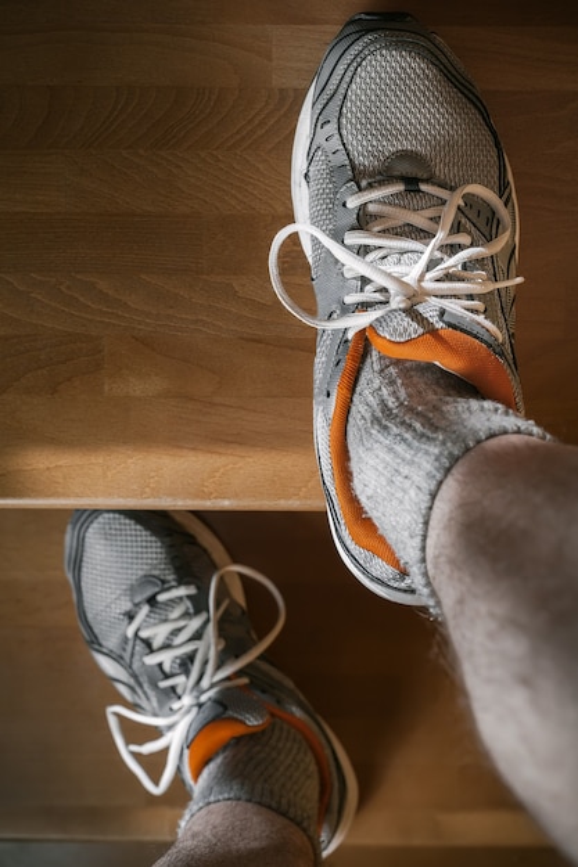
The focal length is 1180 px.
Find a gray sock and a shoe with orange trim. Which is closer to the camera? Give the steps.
Gray sock: at (416, 448), depth ≈ 49.1 cm
Shoe with orange trim: at (398, 245), depth ≈ 59.8 cm
Comparison: 49.1 < 59.8
Answer: gray sock
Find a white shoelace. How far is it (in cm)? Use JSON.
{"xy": [402, 274], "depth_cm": 58.4}
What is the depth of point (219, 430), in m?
0.630
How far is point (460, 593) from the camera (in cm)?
43.8
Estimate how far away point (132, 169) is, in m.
0.627
